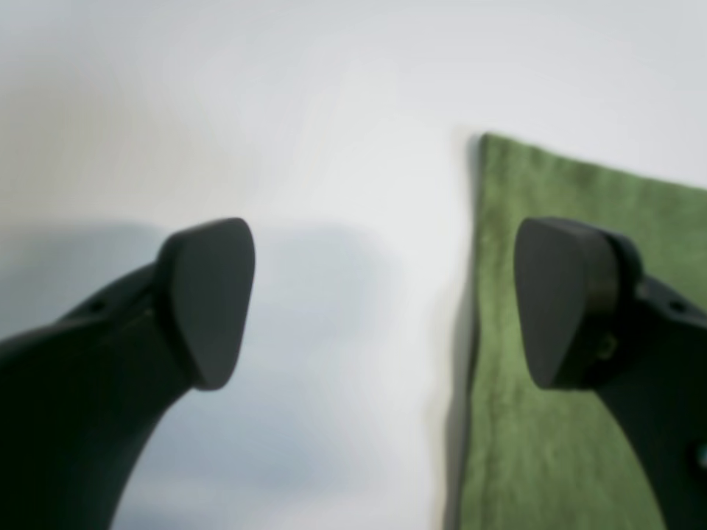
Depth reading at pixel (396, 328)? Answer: about 152 millimeters
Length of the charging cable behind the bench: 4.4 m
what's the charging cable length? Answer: 4.4 m
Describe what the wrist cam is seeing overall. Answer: Two dark gripper fingers come in from the lower left and lower right over a plain white surface. A piece of green fabric lies on the right side, partly behind the right finger and running out of frame. The view is a bit blurry, with soft shadows on the white surface.
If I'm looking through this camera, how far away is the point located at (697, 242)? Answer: about 166 millimeters
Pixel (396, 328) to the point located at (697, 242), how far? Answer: about 144 millimeters
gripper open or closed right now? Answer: Open
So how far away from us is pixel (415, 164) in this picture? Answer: about 173 millimeters
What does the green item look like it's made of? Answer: It looks like soft woven or knit fabric.
